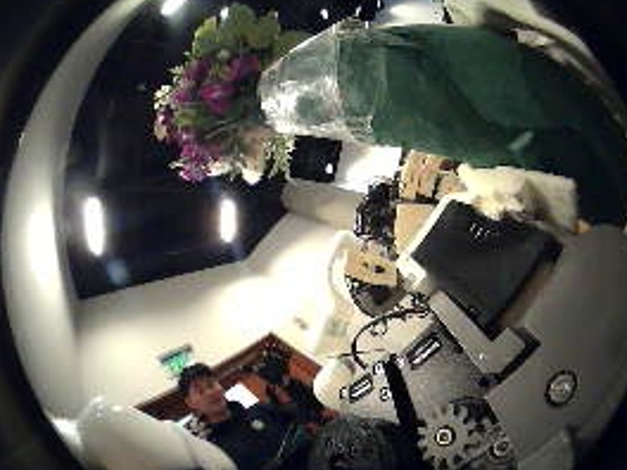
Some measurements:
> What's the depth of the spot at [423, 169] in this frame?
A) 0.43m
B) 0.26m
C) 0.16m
C) 0.16m
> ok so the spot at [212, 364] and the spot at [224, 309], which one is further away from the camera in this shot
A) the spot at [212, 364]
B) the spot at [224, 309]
B) the spot at [224, 309]
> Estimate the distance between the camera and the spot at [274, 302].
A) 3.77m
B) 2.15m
B) 2.15m
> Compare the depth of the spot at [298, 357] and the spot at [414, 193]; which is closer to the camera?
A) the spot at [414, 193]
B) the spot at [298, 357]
A) the spot at [414, 193]
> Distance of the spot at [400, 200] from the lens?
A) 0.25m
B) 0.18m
B) 0.18m
